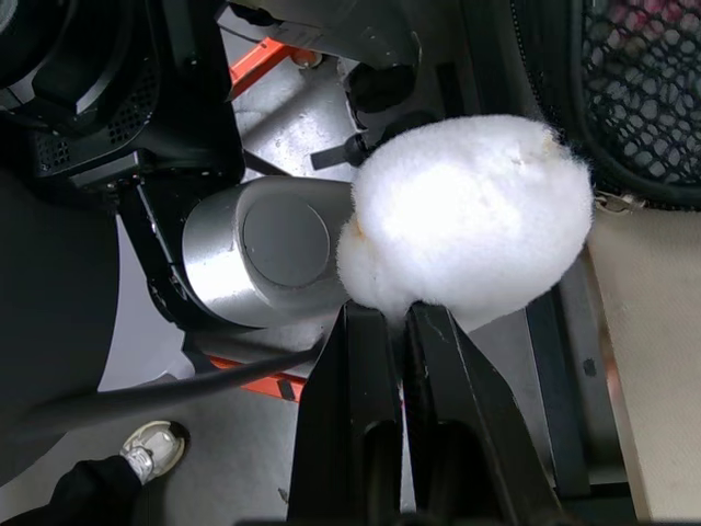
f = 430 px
Checking: how far is the surface at (642, 282) from my camera right now in cm?
About 18.9 cm.
how far is it the surface at (520, 301) to the surface at (642, 282)
Answer in cm.
That's roughly 13.5 cm.
Nearer to camera: the surface at (45, 96), or the surface at (520, 301)?
That would be the surface at (520, 301).
